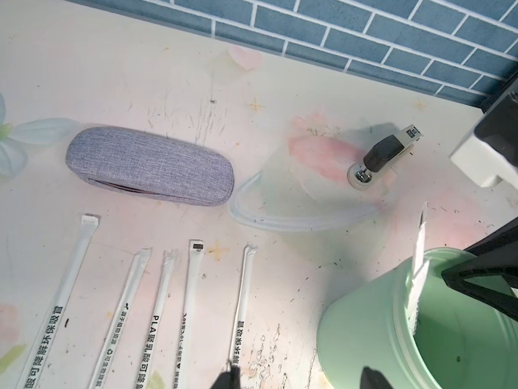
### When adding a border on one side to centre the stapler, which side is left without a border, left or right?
left

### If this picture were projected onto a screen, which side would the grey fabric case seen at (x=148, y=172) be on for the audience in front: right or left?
left

